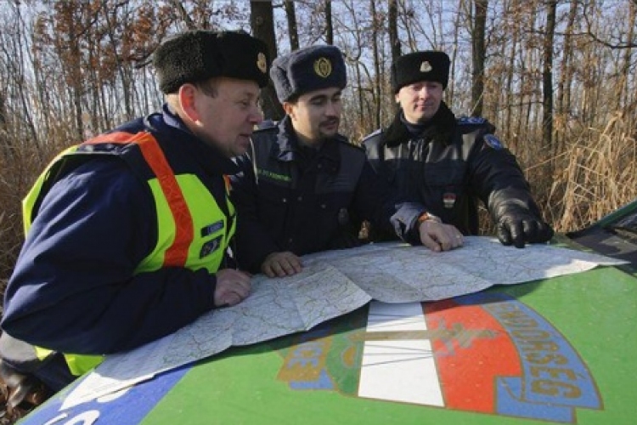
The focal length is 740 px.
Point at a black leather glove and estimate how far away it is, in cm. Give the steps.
Position in the image: (522, 229)
Edges: (498, 226), (553, 232)
Span in pixels = √((553 − 498)² + (232 − 226)²) = 55 px
True span ≈ 17.2 cm
Depth = focal length × true span / span in pixels = 740 × 17.2 / 55 = 231.4 cm
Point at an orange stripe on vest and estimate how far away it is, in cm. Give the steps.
Position in the image: (166, 186)
Edges: (132, 133), (184, 264)
Span in pixels = √((184 − 132)² + (264 − 133)²) = 141 px
True span ≈ 37.0 cm
Depth = focal length × true span / span in pixels = 740 × 37.0 / 141 = 194.2 cm
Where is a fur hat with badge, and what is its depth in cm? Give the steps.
Position in the image: (210, 58)
Edges: (153, 62), (267, 55)
Span in pixels = √((267 − 153)² + (62 − 55)²) = 114 px
True span ≈ 32.4 cm
Depth = focal length × true span / span in pixels = 740 × 32.4 / 114 = 210.3 cm
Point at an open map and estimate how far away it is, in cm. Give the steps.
Position in the image: (337, 296)
Edges: (70, 393), (622, 262)
Span in pixels = √((622 − 70)² + (393 − 262)²) = 567 px
True span ≈ 148.1 cm
Depth = focal length × true span / span in pixels = 740 × 148.1 / 567 = 193.3 cm
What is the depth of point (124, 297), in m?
1.808
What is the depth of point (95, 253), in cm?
176.8
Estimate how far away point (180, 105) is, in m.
2.145
